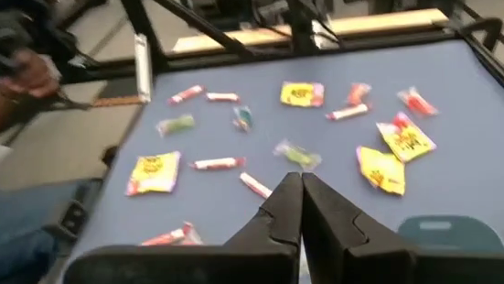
Tell me the sideways offset of the pink-white candy stick at (256, 186) relative to the end effector. Report lengths in centimeters. Round it. Just the number. Count right as positive.
-4
How much do I need to move up or down, in my own frame, to center the gripper on the pink-white candy stick at (256, 186) in centimeters? Round it. Just the number. Positive means up.
-18
How far away along the pointing direction is the pink-white candy stick at (256, 186) from the gripper fingertips in centimeters? Round it. Just the number.
29
